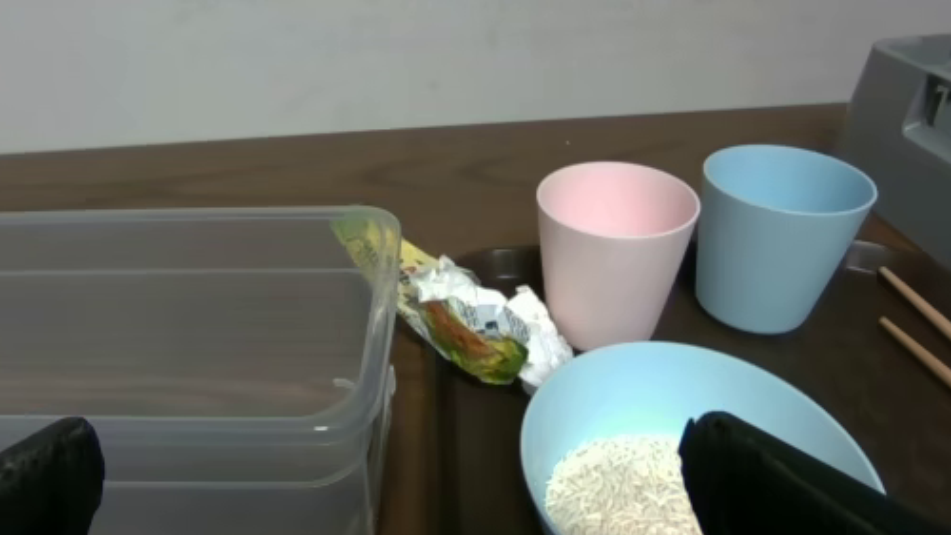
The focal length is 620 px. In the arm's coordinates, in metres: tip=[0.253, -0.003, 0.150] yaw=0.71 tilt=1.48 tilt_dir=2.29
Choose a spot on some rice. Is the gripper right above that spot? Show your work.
Rice: pixel (621, 511)
Spot straight below the gripper: below the image
Offset right in the image ≈ 0.082 m
Offset up in the image ≈ 0.083 m
Image right, in the arm's axes = (cos(yaw), sin(yaw)) = (cos(0.71), sin(0.71)) = (0.758, 0.652)
Image up, in the arm's axes = (-sin(yaw), cos(yaw)) = (-0.652, 0.758)
Move = offset right * image right + offset up * image up = 0.082 * (0.758, 0.652) + 0.083 * (-0.652, 0.758) = (0.008, 0.116) m
Target = tip + move = (0.253, -0.003) + (0.008, 0.116) = (0.261, 0.113) m
Distance to move = sqrt(0.008^2 + 0.116^2) = 0.116 m
Lined up (within 0.02 m)? 0.116 >= 0.02, so no
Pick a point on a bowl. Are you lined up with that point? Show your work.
Bowl: pixel (638, 387)
Spot straight below the gripper: below the image
Offset right in the image ≈ 0.100 m
Offset up in the image ≈ 0.128 m
Image right, in the arm's axes = (cos(yaw), sin(yaw)) = (cos(0.71), sin(0.71)) = (0.758, 0.652)
Image up, in the arm's axes = (-sin(yaw), cos(yaw)) = (-0.652, 0.758)
Move = offset right * image right + offset up * image up = 0.100 * (0.758, 0.652) + 0.128 * (-0.652, 0.758) = (-0.008, 0.162) m
Target = tip + move = (0.253, -0.003) + (-0.008, 0.162) = (0.245, 0.159) m
Distance to move = sqrt((-0.008)^2 + 0.162^2) = 0.162 m
Lined up (within 0.02 m)? 0.162 >= 0.02, so no
